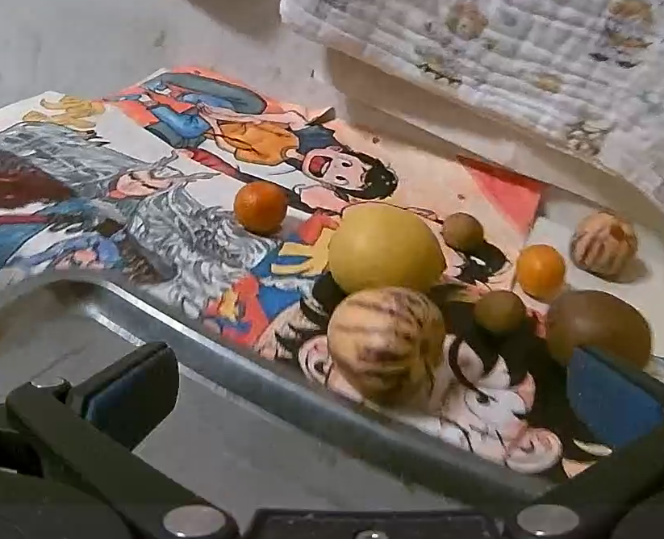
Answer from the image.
In this picture, how far from the camera is the spot at (121, 99) (cm)? Roughly is fine. Tell me briefly. Somewhere near 48 cm.
Find the depth of the spot at (334, 319). [cm] Roughly is fine. Tell me briefly. Approximately 27 cm.
Could you check which is nearer to the camera, the spot at (88, 227) or the spot at (197, 415)? Answer in a sentence. The spot at (197, 415) is nearer.
Determine whether the spot at (581, 132) is positioned farther from the camera than the spot at (202, 303). yep
what depth is the spot at (503, 274) at
[cm] Roughly is fine. Tell me briefly. Around 40 cm.
